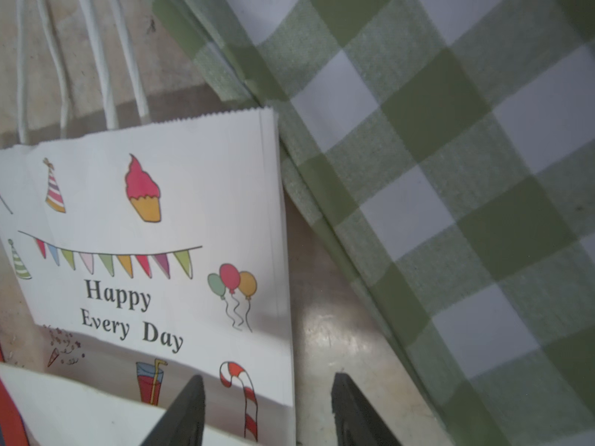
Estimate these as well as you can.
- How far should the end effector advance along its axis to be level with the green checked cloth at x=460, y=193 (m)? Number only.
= 0.018
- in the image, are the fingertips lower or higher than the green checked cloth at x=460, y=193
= lower
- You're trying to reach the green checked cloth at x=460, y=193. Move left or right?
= right
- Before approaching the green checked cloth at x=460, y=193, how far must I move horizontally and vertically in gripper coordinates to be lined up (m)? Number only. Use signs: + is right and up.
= (0.062, 0.063)
